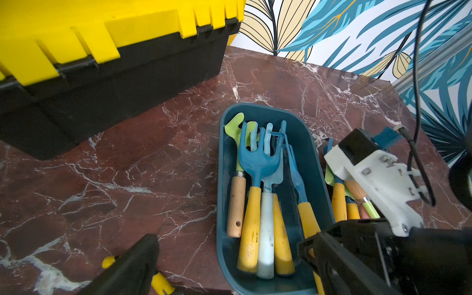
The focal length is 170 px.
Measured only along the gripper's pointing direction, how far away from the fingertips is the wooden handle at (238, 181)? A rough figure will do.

6 in in the pointing direction.

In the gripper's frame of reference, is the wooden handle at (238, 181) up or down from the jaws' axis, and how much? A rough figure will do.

Shift 3 in down.

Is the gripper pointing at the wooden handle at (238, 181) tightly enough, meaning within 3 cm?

No.

